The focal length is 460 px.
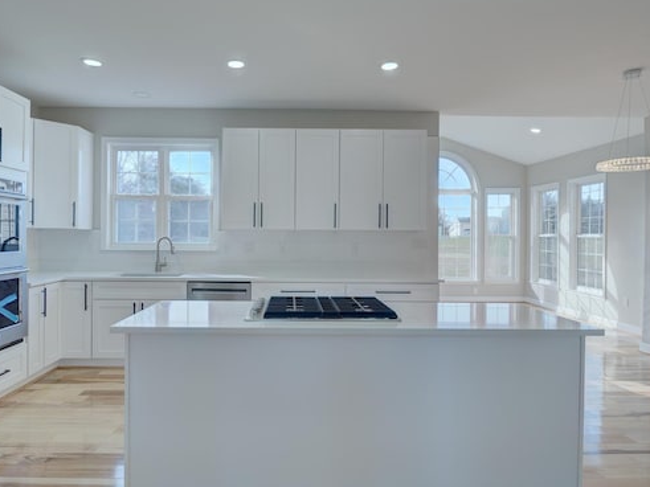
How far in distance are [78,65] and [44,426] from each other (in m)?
2.69

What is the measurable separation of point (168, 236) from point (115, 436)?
2.40 metres

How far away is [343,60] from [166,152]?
7.69 feet

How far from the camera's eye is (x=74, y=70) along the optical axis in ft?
11.8

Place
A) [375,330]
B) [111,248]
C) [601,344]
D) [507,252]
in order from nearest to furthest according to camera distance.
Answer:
[375,330] < [111,248] < [601,344] < [507,252]

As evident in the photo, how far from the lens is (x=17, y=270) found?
3.29 m

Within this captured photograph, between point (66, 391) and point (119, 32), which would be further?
point (66, 391)

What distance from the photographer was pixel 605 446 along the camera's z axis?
294 cm

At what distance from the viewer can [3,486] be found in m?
2.26

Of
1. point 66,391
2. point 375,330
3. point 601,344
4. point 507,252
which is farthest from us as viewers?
point 507,252

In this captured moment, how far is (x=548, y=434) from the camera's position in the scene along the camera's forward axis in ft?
6.84

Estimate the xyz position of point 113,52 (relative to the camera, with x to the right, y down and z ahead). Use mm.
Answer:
(-1561, -1408, 3256)

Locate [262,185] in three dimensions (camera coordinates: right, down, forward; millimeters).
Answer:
(-623, -572, 4490)

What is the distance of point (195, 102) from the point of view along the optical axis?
4569mm

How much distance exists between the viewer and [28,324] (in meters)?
3.54

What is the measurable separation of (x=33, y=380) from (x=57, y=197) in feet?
5.49

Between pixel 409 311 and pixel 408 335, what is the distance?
38 cm

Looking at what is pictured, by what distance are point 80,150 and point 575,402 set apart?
4.50 metres

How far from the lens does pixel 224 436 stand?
1.98 m

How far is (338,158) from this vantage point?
4.52m

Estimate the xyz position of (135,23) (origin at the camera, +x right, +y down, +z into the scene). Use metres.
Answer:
(-1.20, -1.40, 2.81)

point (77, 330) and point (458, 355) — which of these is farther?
point (77, 330)

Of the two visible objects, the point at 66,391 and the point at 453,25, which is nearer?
the point at 453,25
